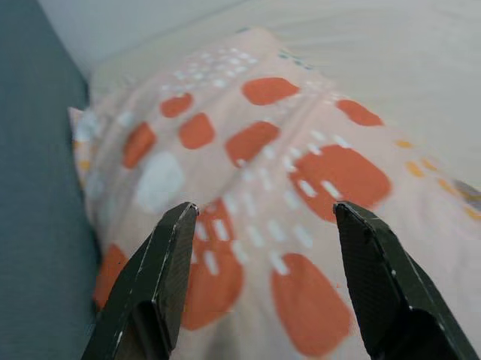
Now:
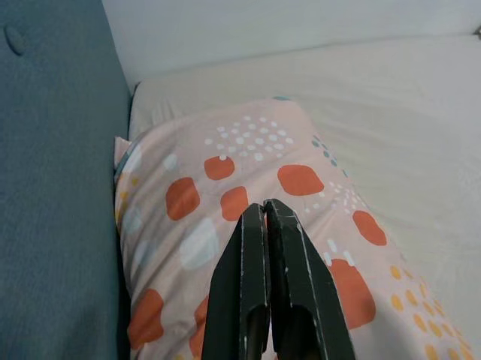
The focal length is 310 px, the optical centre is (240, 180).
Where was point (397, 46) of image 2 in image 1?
out of view
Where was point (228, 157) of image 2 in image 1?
[185, 93]
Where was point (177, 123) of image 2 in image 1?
[129, 83]
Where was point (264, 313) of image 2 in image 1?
on the gripper
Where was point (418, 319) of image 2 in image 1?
[442, 182]
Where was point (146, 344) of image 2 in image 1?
hidden
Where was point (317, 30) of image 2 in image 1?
out of view
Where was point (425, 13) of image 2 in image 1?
out of view
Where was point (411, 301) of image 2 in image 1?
[429, 168]
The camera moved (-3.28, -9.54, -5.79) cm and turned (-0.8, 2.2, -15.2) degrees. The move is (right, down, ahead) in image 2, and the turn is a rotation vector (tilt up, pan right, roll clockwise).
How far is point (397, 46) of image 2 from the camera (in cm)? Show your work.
Same point in image 1: out of view, so can't triangulate
Estimated depth ≈ 88.6 cm
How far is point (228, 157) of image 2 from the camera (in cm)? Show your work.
Same point in image 1: (185, 93)
Lens distortion: small
Without the rotation = (185, 93) rotated by (0.8, -2.2, 15.2) degrees = (198, 75)
Shift in y = 75 - 157 = -82 px
Pixels from centre = 75 - 180 = -105 px
Depth = (focal length × move down - pixels from centre × move ahead) / shift = (310 × (-9.54) - (-105) × (-5.79)) / (-82) = (-2957.4 - 607.95) / (-82) = -3565.35 / (-82) = 43.5 cm
